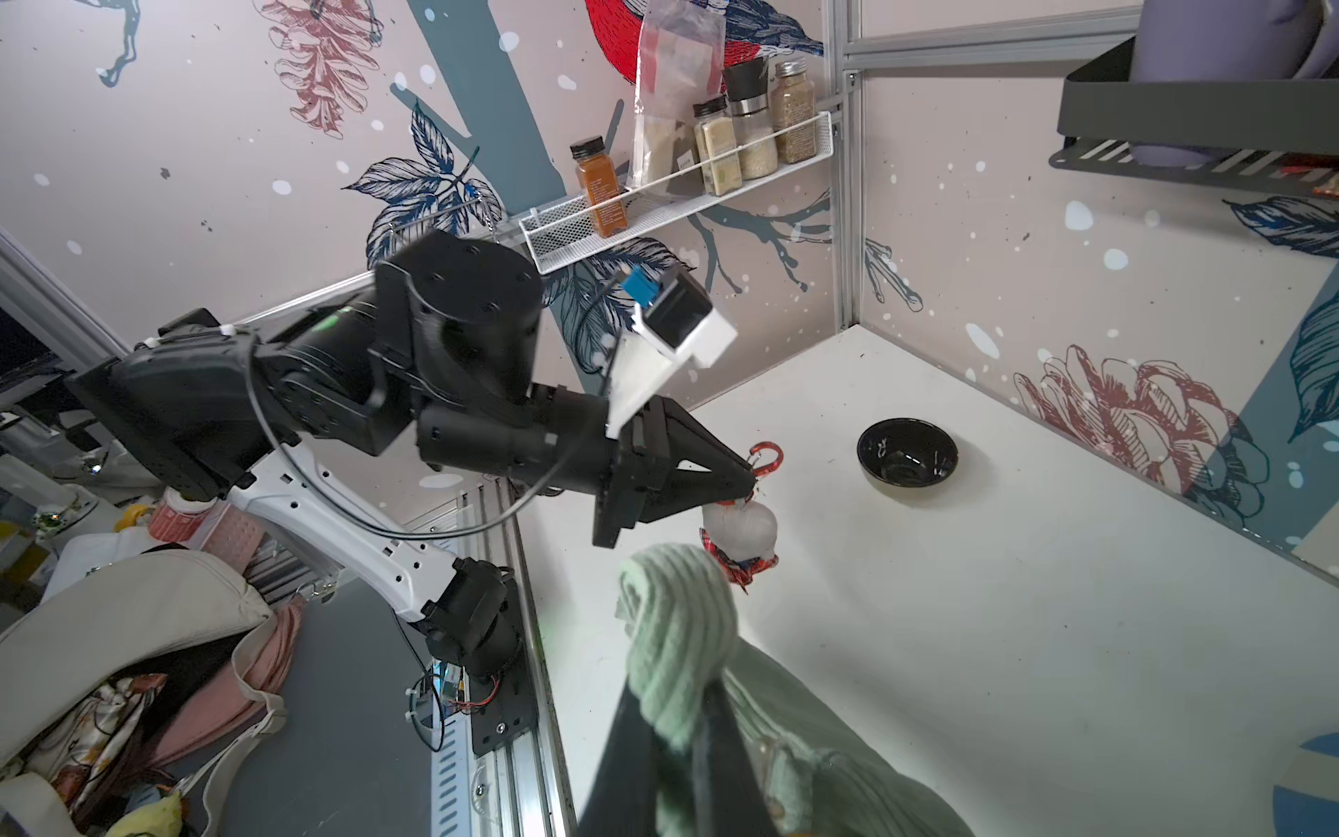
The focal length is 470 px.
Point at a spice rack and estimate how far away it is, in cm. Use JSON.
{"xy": [555, 228], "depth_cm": 62.5}
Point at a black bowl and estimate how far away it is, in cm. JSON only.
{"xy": [904, 448], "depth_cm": 62.4}
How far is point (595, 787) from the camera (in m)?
0.065
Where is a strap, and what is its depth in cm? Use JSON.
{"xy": [220, 768], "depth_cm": 54.0}
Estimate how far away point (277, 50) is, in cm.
49.9
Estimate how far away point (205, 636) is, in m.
0.626
